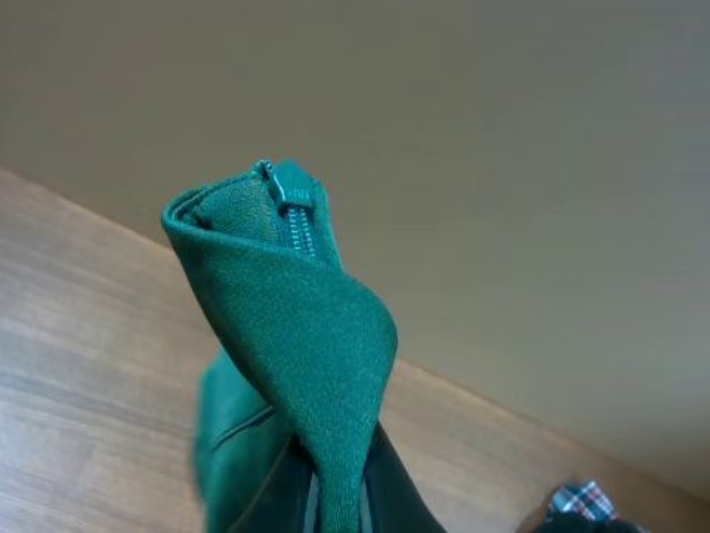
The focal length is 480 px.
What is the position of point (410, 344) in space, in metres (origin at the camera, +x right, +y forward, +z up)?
(0.084, 0.732, -0.118)

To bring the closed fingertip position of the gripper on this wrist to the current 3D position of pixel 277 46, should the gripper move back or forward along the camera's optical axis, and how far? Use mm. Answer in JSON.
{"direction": "forward", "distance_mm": 358}

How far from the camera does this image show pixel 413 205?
21.84 inches

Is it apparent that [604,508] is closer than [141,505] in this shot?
No

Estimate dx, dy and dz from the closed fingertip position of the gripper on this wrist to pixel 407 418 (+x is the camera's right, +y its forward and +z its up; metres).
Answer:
(0.079, 0.599, -0.185)

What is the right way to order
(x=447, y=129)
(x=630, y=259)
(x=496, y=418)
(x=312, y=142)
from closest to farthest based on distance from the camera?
(x=447, y=129), (x=312, y=142), (x=630, y=259), (x=496, y=418)

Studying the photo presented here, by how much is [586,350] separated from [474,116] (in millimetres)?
396

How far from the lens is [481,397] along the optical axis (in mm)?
794

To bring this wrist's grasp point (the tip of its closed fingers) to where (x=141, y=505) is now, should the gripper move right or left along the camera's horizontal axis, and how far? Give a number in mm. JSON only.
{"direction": "left", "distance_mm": 208}

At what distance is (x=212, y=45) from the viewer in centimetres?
46.2

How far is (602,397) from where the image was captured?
0.748 meters

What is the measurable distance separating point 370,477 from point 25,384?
53.8 centimetres

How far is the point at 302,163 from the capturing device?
540mm

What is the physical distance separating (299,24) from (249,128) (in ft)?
0.414

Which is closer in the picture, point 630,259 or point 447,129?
point 447,129

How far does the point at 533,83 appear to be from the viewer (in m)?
0.439

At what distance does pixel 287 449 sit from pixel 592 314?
2.101ft

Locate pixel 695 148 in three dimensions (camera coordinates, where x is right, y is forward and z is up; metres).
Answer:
(0.321, 0.456, 0.111)

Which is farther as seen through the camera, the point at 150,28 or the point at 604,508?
the point at 604,508

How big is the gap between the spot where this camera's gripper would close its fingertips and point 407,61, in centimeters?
41.7

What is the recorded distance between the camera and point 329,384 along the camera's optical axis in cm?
8.8

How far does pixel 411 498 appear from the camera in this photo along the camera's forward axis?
62 millimetres

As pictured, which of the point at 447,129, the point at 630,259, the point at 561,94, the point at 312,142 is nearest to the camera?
the point at 561,94

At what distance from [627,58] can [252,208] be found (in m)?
0.429

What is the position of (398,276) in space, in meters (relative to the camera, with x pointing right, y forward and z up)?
(0.057, 0.636, -0.013)

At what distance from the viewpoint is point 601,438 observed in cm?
82.8

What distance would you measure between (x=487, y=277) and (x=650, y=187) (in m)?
0.203
